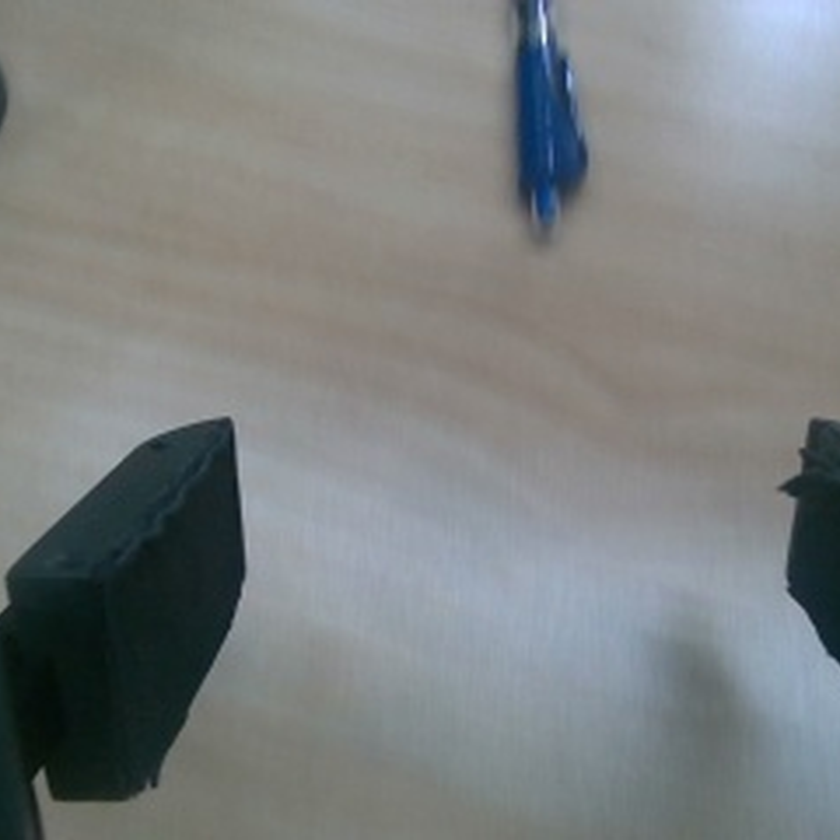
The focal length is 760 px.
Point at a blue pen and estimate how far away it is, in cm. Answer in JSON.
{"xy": [547, 124], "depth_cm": 17.5}
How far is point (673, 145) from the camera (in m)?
0.182
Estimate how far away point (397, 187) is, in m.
0.178
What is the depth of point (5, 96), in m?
0.200
